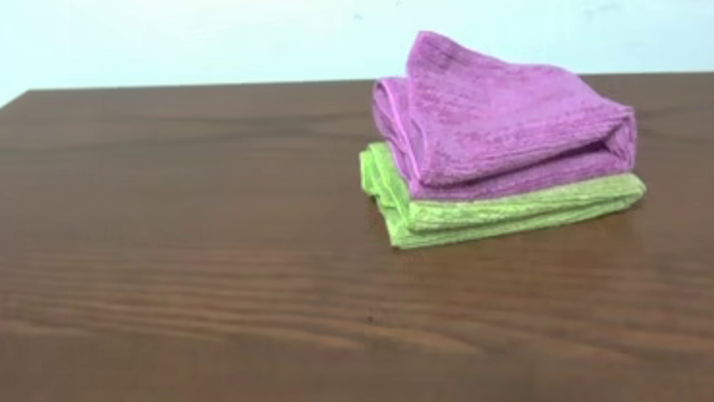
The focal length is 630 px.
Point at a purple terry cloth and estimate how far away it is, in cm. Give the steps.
Position in the image: (500, 130)
Edge pixels: (375, 115), (633, 115)
Size in pixels = 633 - 375 = 258 px
Real size ≈ 15.9 cm
Distance from the camera = focal length * real size / size in pixels = 630 * 15.9 / 258 = 38.8 cm
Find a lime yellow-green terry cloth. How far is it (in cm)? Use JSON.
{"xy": [429, 223], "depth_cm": 37.1}
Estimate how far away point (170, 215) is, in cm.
44.8
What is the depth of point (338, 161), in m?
0.490
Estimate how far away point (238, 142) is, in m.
0.534
